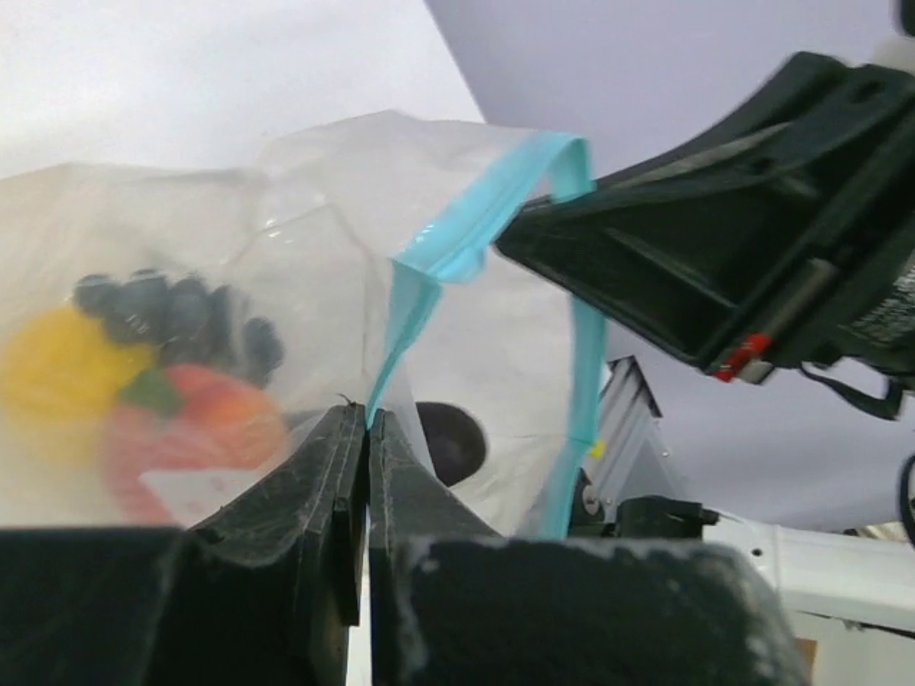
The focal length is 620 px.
the yellow fruit at pixel (66, 370) grasp width ... 0.06 metres
the yellow fruit at pixel (66, 370) camera range ... 0.33 metres
